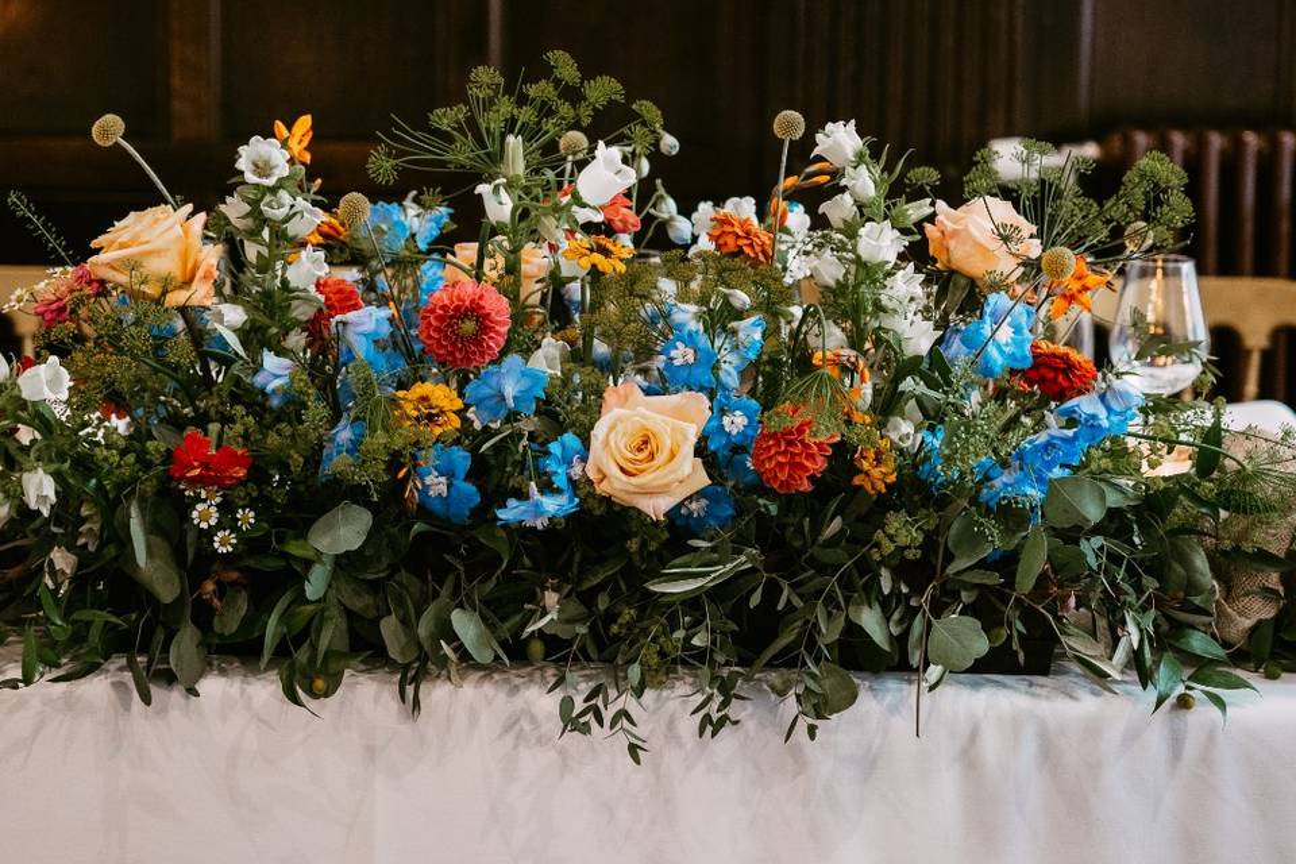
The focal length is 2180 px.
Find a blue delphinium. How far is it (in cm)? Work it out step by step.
Pixel: (994, 338)
Edges: (949, 359), (1033, 317)
Size in the image = √((1033 − 949)² + (359 − 317)²) = 94 px
Actual size ≈ 5.4 cm
Depth = focal length × actual size ÷ size in the image = 2180 × 5.4 ÷ 94 = 125.2 cm
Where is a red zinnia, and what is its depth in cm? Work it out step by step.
Pixel: (790, 451)
Edges: (782, 492), (799, 405)
Size in the image = √((799 − 782)² + (492 − 405)²) = 89 px
Actual size ≈ 4.9 cm
Depth = focal length × actual size ÷ size in the image = 2180 × 4.9 ÷ 89 = 120.0 cm
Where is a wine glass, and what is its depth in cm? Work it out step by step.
Pixel: (1160, 324)
Edges: (1158, 393), (1161, 255)
Size in the image = √((1161 − 1158)² + (393 − 255)²) = 138 px
Actual size ≈ 12.1 cm
Depth = focal length × actual size ÷ size in the image = 2180 × 12.1 ÷ 138 = 191.1 cm
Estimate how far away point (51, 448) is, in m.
1.246
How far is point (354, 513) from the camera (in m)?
1.252
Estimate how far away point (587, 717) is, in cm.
127.1
